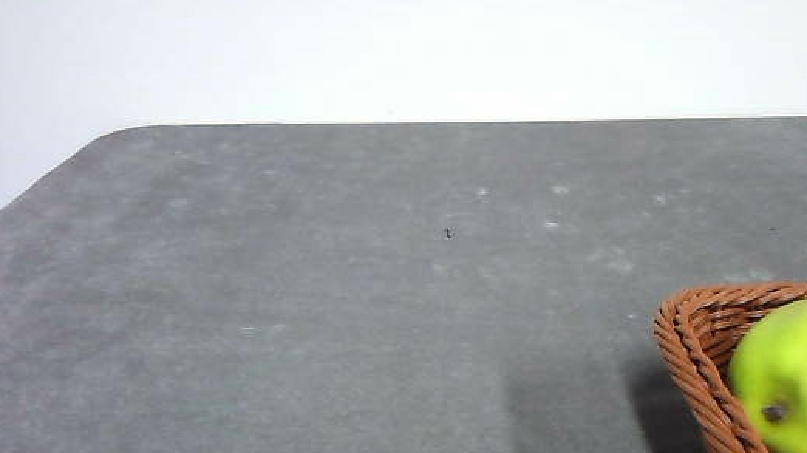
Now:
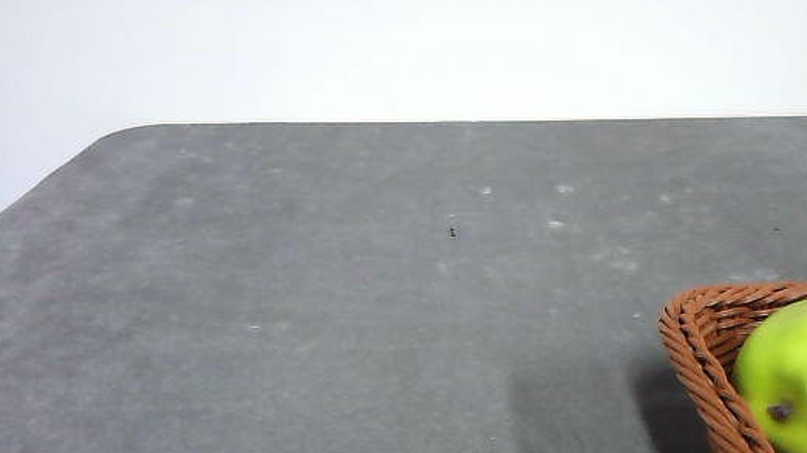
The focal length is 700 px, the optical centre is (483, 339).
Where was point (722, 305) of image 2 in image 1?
[717, 306]
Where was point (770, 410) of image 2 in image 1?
[765, 411]
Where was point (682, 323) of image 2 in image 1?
[677, 324]
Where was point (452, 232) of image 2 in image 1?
[447, 233]
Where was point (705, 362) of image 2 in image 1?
[700, 363]
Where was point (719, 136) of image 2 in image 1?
[715, 137]
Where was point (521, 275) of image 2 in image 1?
[517, 276]
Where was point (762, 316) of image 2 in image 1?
[757, 316]
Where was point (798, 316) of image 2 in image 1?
[793, 317]
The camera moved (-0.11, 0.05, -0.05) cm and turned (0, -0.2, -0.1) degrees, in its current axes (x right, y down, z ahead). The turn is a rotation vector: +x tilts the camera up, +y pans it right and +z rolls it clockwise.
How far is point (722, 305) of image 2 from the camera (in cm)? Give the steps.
In image 1: (717, 306)
Lens distortion: small
Corrected for the turn = (717, 306) rotated by (0, 0.2, 0.1) degrees = (720, 306)
Shift in x = 720 - 722 = -2 px, too small to triangulate
Depth ≈ 29.9 cm
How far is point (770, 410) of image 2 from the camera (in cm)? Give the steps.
In image 1: (765, 411)
Lens distortion: small
Corrected for the turn = (765, 411) rotated by (0, 0.2, 0.1) degrees = (768, 412)
Shift in x = 768 - 770 = -2 px, too small to triangulate
Depth ≈ 24.7 cm
